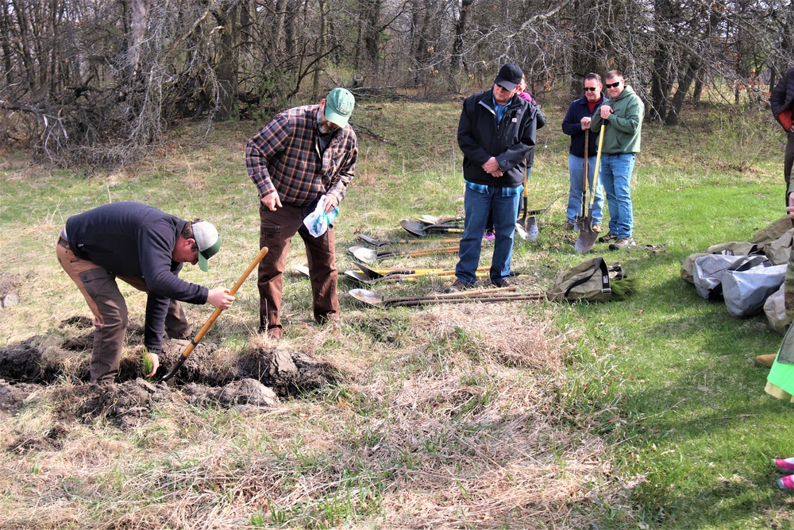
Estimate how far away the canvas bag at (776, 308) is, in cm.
459.8
